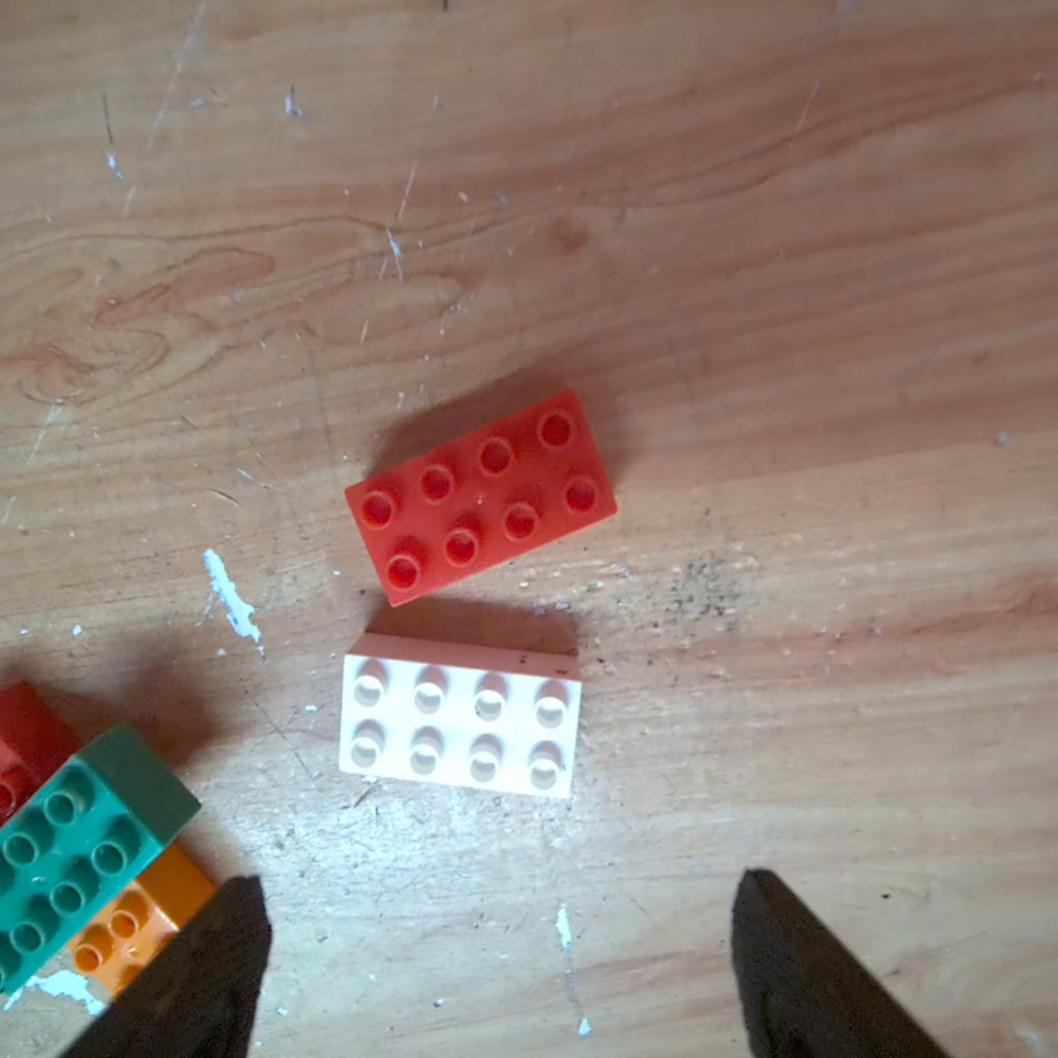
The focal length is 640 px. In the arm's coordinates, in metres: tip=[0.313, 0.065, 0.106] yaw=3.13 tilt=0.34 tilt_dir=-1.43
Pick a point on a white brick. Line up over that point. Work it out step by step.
White brick: at (460, 725)
Where the gripper would land: (524, 714)
Error right in the picture ≈ -0.017 m
Error up in the picture ≈ -0.003 m
Picture right, in the arm's axes = (cos(yaw), sin(yaw)) = (cos(3.13), sin(3.13)) = (-1.000, 0.012)
Picture up, in the arm's axes = (-sin(yaw), cos(yaw)) = (-0.012, -1.000)
Move = error right × picture right + error up × picture up = -0.017 × (-1.000, 0.012) + (-0.003) × (-0.012, -1.000) = (0.017, 0.003) m
Goal = tip + move = (0.313, 0.065) + (0.017, 0.003) = (0.330, 0.068) m
Distance to move = √(0.017² + 0.003²) = 0.017 m
Lined up to begin with (within 0.02 m)? 0.017 < 0.02, so yes
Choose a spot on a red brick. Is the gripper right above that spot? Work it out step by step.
Red brick: at (481, 496)
Where the gripper would land: (524, 714)
Error right in the picture ≈ -0.012 m
Error up in the picture ≈ 0.054 m
Picture right, in the arm's axes = (cos(yaw), sin(yaw)) = (cos(3.13), sin(3.13)) = (-1.000, 0.012)
Picture up, in the arm's axes = (-sin(yaw), cos(yaw)) = (-0.012, -1.000)
Move = error right × picture right + error up × picture up = -0.012 × (-1.000, 0.012) + 0.054 × (-0.012, -1.000) = (0.011, -0.054) m
Goal = tip + move = (0.313, 0.065) + (0.011, -0.054) = (0.324, 0.011) m
Distance to move = √(0.011² + (-0.054)²) = 0.055 m
Lined up (within 0.02 m)? 0.055 ≥ 0.02, so no
